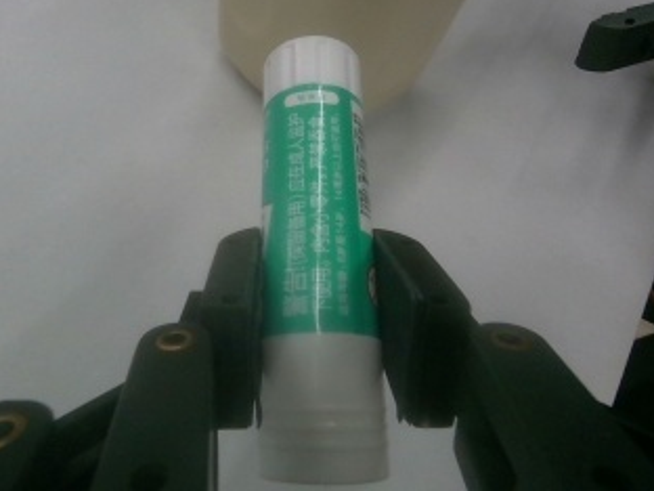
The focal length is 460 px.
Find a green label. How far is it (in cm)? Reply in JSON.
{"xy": [317, 212], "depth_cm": 9.2}
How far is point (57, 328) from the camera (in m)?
0.152
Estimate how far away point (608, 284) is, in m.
0.199
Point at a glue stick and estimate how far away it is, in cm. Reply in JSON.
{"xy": [323, 439], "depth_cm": 7.8}
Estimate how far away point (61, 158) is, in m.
0.182
